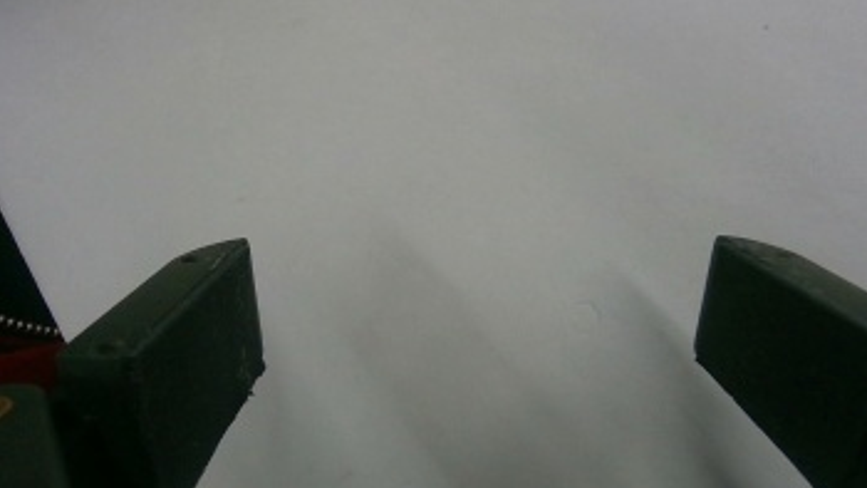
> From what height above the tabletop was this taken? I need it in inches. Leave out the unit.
4.7
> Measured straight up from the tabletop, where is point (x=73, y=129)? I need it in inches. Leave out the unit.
0.0
